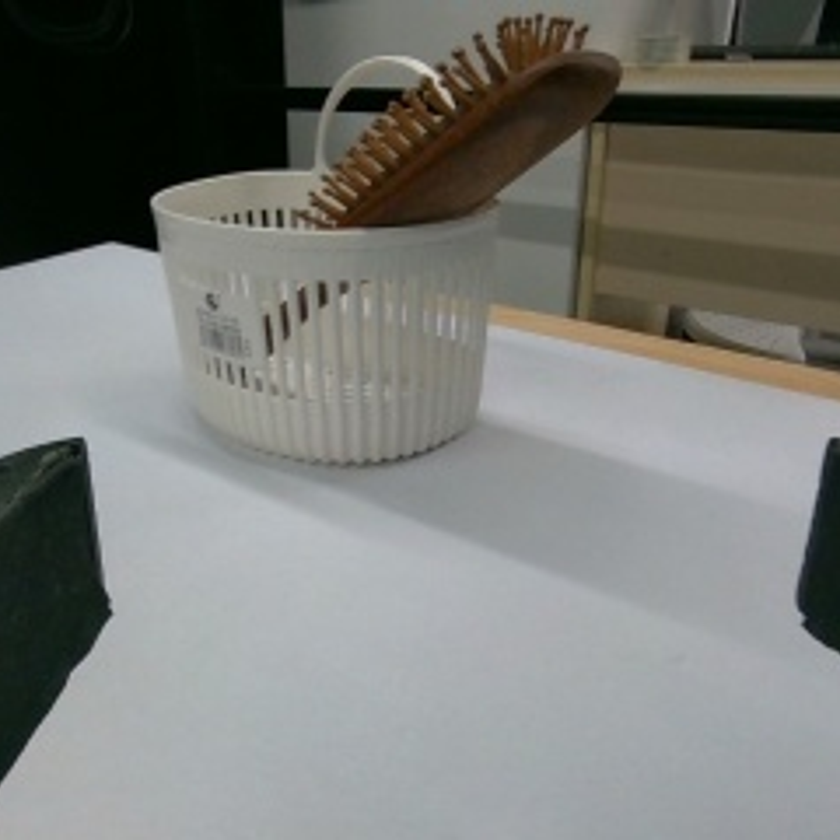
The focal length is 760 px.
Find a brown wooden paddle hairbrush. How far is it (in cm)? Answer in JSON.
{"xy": [477, 124], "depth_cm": 23.6}
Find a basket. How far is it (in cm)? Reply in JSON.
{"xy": [334, 320], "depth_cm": 28.8}
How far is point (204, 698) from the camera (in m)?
0.207
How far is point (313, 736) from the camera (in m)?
0.194
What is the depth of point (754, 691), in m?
0.204
